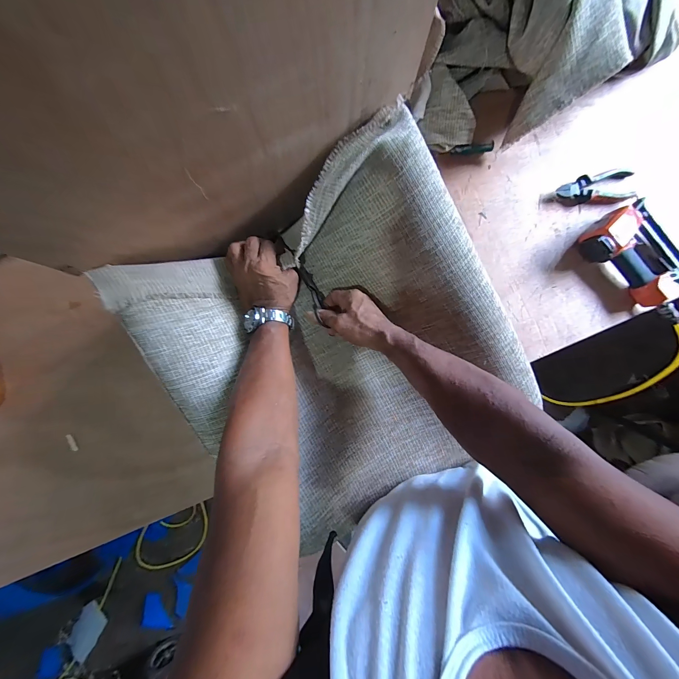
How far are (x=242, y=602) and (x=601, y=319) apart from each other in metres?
0.751

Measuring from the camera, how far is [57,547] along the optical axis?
552mm

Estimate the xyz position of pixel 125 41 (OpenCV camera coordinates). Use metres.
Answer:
(-0.140, -0.195, 0.189)

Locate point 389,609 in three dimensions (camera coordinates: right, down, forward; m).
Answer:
(0.035, 0.190, 0.203)

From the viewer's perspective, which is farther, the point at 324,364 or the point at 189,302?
the point at 324,364

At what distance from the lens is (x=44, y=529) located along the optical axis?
20.97 inches

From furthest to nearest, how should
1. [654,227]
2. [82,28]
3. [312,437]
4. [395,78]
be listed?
[654,227]
[312,437]
[395,78]
[82,28]

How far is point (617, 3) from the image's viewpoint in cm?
42.7

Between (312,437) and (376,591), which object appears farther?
(312,437)

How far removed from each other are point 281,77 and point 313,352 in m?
0.331

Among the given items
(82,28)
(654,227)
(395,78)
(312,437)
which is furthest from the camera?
(654,227)

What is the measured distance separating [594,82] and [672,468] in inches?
41.30

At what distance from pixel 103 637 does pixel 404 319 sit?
1.800 metres

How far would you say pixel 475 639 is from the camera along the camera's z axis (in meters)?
0.180

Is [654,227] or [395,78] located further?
[654,227]

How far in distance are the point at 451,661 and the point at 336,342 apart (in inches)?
14.50

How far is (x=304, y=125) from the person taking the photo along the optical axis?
0.334m

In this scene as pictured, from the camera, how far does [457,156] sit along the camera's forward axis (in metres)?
0.589

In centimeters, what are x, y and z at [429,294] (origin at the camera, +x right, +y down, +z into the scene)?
(13.0, -6.5, 42.0)

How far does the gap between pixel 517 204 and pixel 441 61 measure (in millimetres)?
293

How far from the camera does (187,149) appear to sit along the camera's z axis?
0.285m

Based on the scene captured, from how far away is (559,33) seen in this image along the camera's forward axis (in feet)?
1.423

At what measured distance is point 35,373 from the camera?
54.7 centimetres
